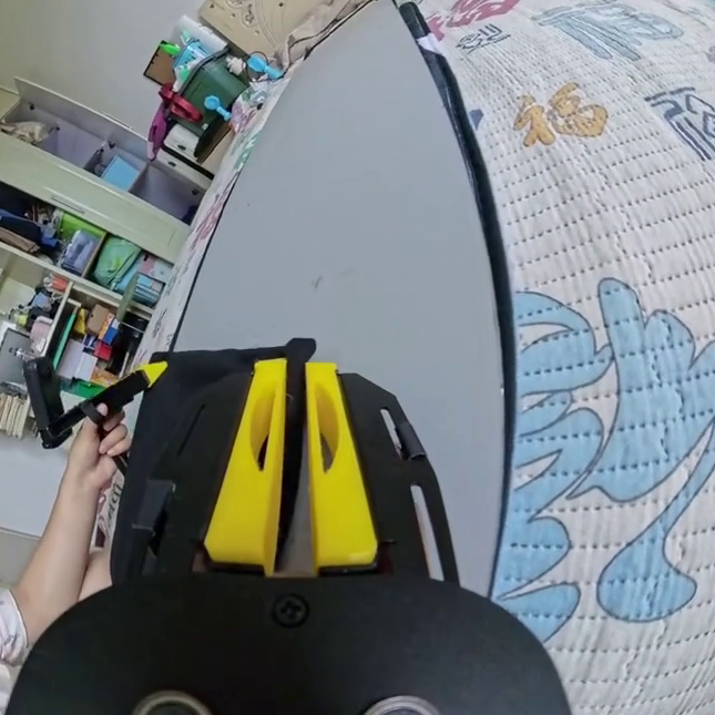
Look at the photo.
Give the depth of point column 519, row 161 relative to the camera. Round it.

About 22 centimeters from the camera.

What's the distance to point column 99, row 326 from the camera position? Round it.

It's roughly 259 centimeters from the lens.

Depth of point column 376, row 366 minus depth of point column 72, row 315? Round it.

About -210 centimeters.

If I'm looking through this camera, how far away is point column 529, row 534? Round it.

14 centimeters from the camera.

